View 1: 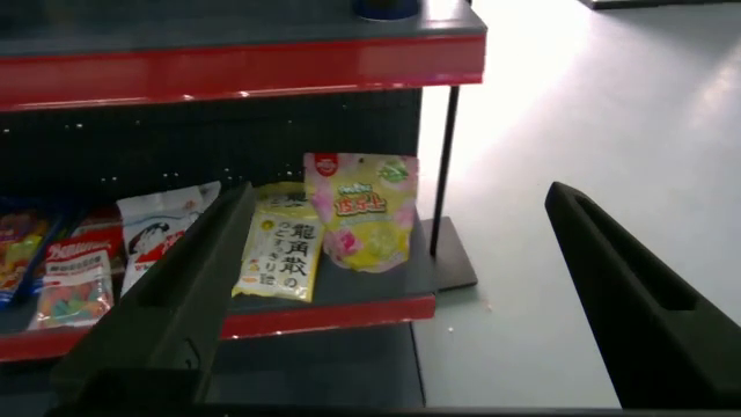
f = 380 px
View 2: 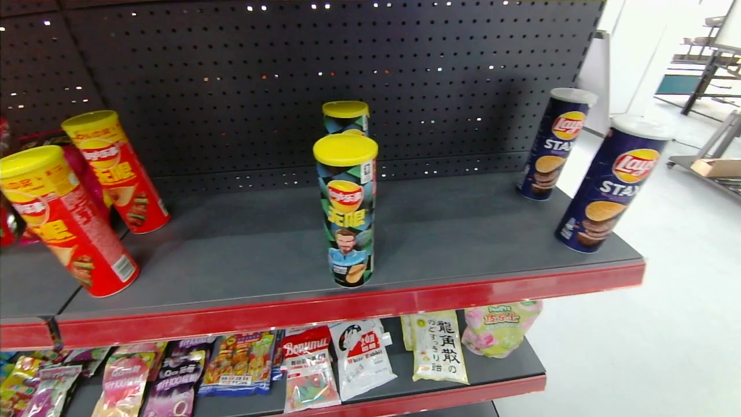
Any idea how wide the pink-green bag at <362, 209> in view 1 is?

5.9 inches or so.

